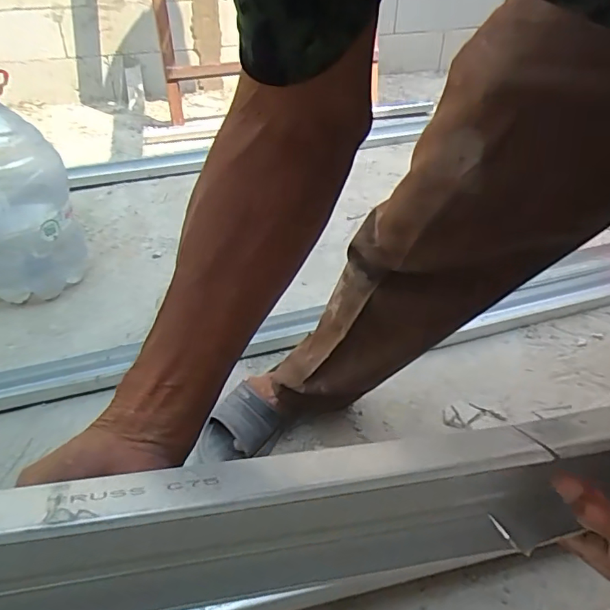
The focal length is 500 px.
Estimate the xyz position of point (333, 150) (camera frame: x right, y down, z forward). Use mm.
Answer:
(18, -98, 315)

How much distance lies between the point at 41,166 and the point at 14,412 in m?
0.51

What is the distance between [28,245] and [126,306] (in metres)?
0.32

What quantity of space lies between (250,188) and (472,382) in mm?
769

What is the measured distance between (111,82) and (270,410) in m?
2.27

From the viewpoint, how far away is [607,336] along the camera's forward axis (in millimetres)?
1070

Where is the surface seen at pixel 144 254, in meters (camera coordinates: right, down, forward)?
(-0.424, -0.134, 1.288)

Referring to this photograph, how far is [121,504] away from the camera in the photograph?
24.9 centimetres

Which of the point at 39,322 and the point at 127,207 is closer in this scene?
the point at 39,322

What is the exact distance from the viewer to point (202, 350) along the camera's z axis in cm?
30.2

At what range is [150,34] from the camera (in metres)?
2.43

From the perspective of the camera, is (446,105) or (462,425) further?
(462,425)

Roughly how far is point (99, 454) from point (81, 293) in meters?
0.93

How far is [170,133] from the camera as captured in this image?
2091 mm

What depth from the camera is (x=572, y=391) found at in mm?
948

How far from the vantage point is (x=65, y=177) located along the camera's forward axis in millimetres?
1085

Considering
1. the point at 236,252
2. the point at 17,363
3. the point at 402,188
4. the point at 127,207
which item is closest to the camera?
the point at 236,252

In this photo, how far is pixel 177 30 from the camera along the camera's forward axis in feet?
7.62

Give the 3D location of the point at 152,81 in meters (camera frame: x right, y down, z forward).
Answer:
(-0.773, -1.134, 2.459)

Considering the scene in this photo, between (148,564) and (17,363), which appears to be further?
(17,363)

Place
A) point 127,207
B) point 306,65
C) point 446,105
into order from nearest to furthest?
point 306,65 → point 446,105 → point 127,207

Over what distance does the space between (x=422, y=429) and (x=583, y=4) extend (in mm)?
725

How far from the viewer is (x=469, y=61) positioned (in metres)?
0.47
